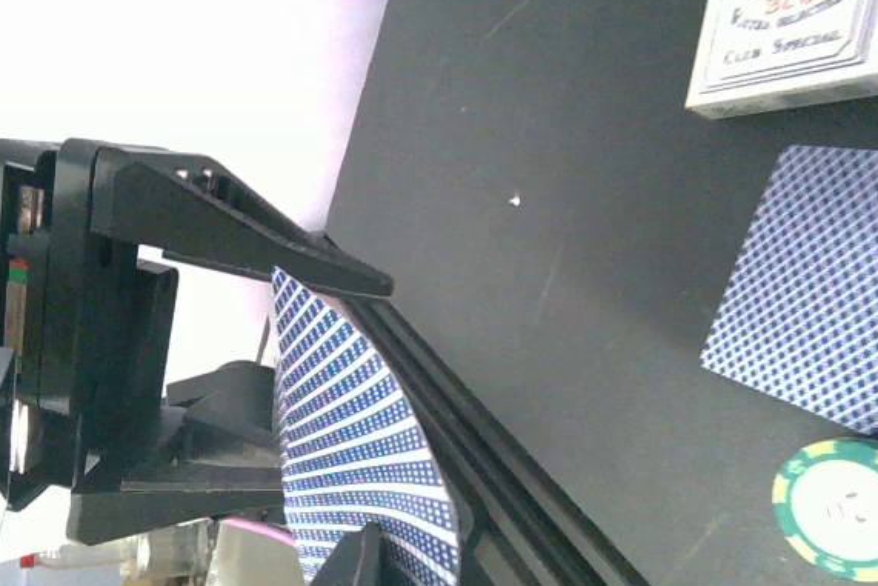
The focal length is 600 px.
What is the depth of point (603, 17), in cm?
29.0
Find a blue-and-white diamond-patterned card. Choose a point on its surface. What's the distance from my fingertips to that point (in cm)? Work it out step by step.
Where the fingertips would meet: at (401, 560), depth ≈ 9.6 cm
Blue-and-white diamond-patterned card: at (795, 334), depth ≈ 20.5 cm
Forward = object depth − fingertip depth = 20.5 − 9.6 = 10.9 cm
Right of the fingertips ≈ 13.9 cm
Down from the fingertips ≈ -3.9 cm
Total distance = √(forward² + right² + down²) = √(10.9² + 13.9² + (-3.9)²) = 18.1 cm
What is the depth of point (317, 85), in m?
0.570
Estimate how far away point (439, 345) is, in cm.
39.4
